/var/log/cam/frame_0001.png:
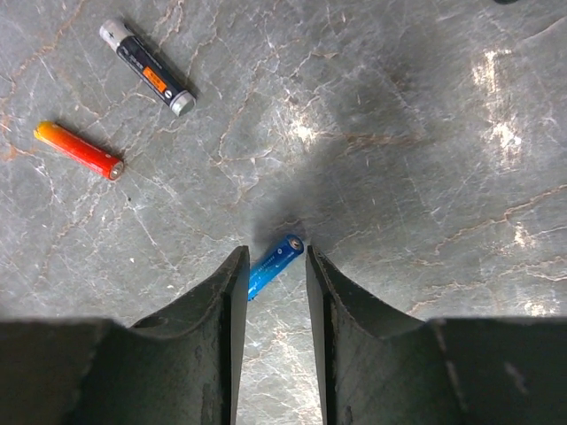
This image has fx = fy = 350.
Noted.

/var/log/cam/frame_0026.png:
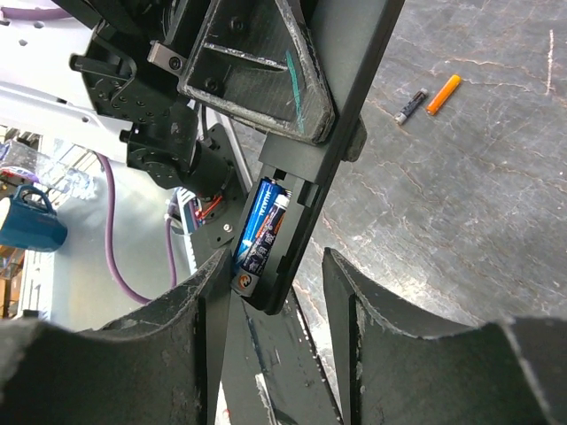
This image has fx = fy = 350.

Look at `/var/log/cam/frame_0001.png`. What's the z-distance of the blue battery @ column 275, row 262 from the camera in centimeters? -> Approx. 15.4 cm.
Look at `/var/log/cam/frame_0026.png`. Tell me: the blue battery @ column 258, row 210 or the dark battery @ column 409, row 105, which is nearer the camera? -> The blue battery.
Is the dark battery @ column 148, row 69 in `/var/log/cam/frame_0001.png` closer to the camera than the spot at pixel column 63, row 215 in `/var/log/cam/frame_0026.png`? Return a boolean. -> True
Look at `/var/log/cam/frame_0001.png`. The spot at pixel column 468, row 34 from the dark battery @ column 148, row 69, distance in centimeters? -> Approx. 10.9 cm.
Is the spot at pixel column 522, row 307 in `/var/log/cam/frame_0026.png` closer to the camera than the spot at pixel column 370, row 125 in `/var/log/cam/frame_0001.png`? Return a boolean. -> False
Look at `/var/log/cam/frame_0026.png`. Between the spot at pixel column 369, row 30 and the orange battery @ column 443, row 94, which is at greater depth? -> The orange battery @ column 443, row 94.
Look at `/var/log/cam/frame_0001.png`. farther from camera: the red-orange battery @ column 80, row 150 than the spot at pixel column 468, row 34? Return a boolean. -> True
